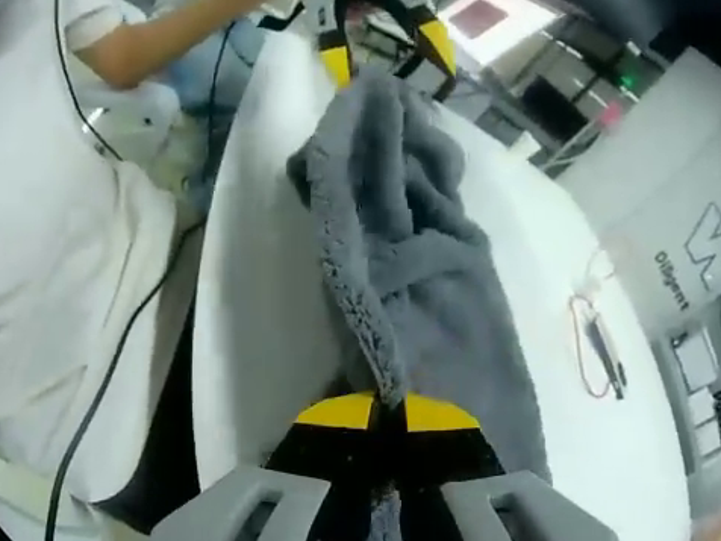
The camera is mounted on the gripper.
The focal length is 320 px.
Estimate the distance between the camera and the towel located at column 412, row 249.
A) 24.4 cm B) 34.8 cm C) 17.2 cm
A) 24.4 cm
Determine whether the surface at column 577, row 162 is positioned at a distance of less than 100 cm from the camera.
A) Yes B) No
B) No
What's the distance from my viewpoint to the surface at column 103, row 232?
A) 47.6 cm B) 22.6 cm C) 10.7 cm
B) 22.6 cm
Depth to the surface at column 600, row 384, please.
A) 27.7 cm B) 39.3 cm C) 19.6 cm D) 55.7 cm
B) 39.3 cm
does the camera sit more than 10 cm from the surface at column 436, row 49
A) No B) Yes
B) Yes
